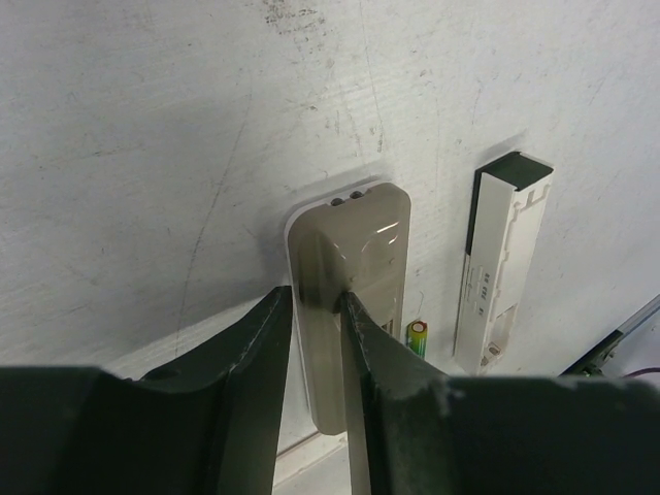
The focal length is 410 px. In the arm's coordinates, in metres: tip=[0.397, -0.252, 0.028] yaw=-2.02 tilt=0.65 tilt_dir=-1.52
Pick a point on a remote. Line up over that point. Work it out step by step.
Remote: at (355, 236)
Spot straight below the gripper: (314, 298)
Offset right in the image ~ 0.014 m
Offset up in the image ~ 0.024 m
Image right, in the arm's axes = (cos(yaw), sin(yaw)) = (cos(-2.02), sin(-2.02)) = (-0.434, -0.901)
Image up, in the arm's axes = (-sin(yaw), cos(yaw)) = (0.901, -0.434)
Move = offset right * image right + offset up * image up = 0.014 * (-0.434, -0.901) + 0.024 * (0.901, -0.434) = (0.016, -0.023) m
New position = tip + move = (0.397, -0.252) + (0.016, -0.023) = (0.413, -0.275) m
Distance to move = sqrt(0.016**2 + (-0.023)**2) = 0.028 m
Lined up before the move (within 0.02 m)? 0.028 >= 0.02, so no
